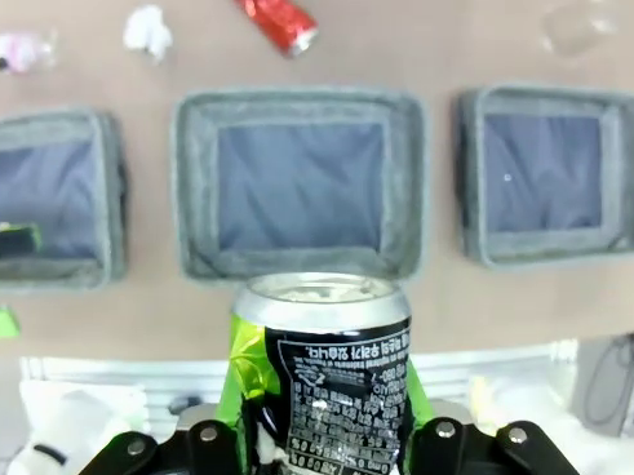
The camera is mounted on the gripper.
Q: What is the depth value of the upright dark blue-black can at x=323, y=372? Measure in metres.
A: The depth is 0.118 m.
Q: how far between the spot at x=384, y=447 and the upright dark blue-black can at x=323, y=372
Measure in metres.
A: Roughly 0.028 m.
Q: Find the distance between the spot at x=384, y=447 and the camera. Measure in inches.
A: 4.7 in.
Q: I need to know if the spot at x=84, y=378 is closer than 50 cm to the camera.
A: No
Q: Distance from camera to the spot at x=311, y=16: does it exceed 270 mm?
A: Yes
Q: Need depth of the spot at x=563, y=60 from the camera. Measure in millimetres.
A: About 596 mm.
